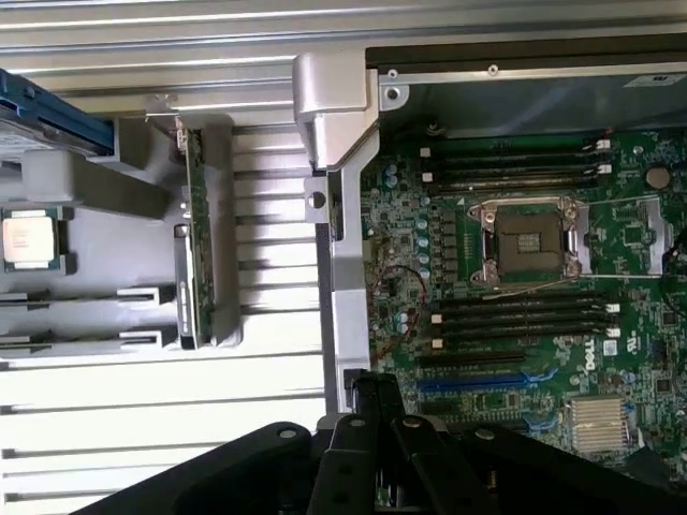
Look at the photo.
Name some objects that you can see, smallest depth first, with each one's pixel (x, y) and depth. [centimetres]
1. blue plastic part: [30, 102]; 24.4 cm
2. green circuit board card: [200, 226]; 31.6 cm
3. CPU processor chip: [33, 239]; 35.3 cm
4. silver heatsink: [597, 422]; 35.6 cm
5. blue plastic part: [522, 380]; 35.7 cm
6. CPU processor chip: [534, 240]; 35.9 cm
7. green motherboard: [531, 285]; 35.9 cm
8. blue plastic part: [535, 427]; 36.0 cm

